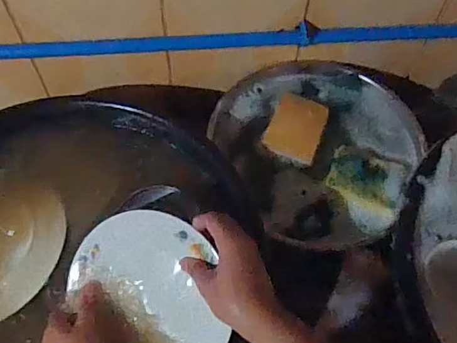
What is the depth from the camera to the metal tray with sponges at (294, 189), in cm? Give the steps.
Opposite edges: (207, 136), (424, 136)
True size across the view ≈ 31.7 cm
Size in the image = 424 - 207 = 217 px
Focal length ≈ 480 px
Distance from the camera = focal length × true size / size in the image = 480 × 31.7 / 217 = 70.1 cm
